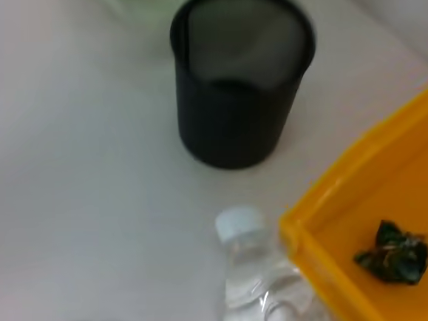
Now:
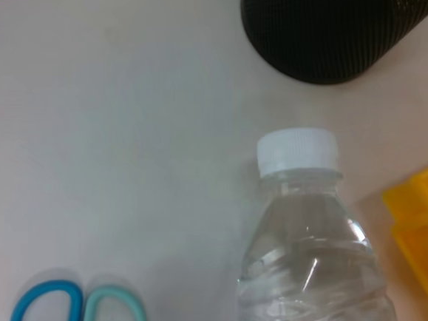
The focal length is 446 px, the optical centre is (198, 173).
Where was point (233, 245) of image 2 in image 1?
[194, 288]
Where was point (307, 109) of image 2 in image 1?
[234, 187]
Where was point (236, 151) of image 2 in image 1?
[189, 224]
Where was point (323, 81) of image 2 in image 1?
[242, 167]
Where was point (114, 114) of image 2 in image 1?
[105, 214]
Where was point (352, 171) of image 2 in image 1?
[271, 224]
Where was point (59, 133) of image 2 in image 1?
[71, 232]
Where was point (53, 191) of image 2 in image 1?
[71, 271]
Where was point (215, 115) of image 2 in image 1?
[172, 202]
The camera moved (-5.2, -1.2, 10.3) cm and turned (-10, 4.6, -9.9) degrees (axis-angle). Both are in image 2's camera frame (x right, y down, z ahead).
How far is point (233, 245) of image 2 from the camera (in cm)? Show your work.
Same point in image 1: (194, 288)
Lens distortion: small
Corrected for the turn = (194, 288) rotated by (10, -4.6, 9.9) degrees = (146, 203)
Disparity in x = 146 - 233 = -87 px
Pixels from centre = 146 - 198 = -52 px
Depth = (focal length * move right - pixels from centre * move ahead) / disparity = (446 * (-5.2) - (-52) * 10.3) / (-87) = (-2319.2 - (-535.6)) / (-87) = -1783.6 / (-87) = 20.5 cm
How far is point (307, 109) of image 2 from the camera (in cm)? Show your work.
Same point in image 1: (234, 187)
Lens distortion: small
Corrected for the turn = (234, 187) rotated by (10, -4.6, 9.9) degrees = (202, 112)
Disparity in x = 202 - 307 = -105 px
Pixels from centre = 202 - 198 = 4 px
Depth = (focal length * move right - pixels from centre * move ahead) / disparity = (446 * (-5.2) - 4 * 10.3) / (-105) = (-2319.2 - 41.2) / (-105) = -2360.4 / (-105) = 22.5 cm
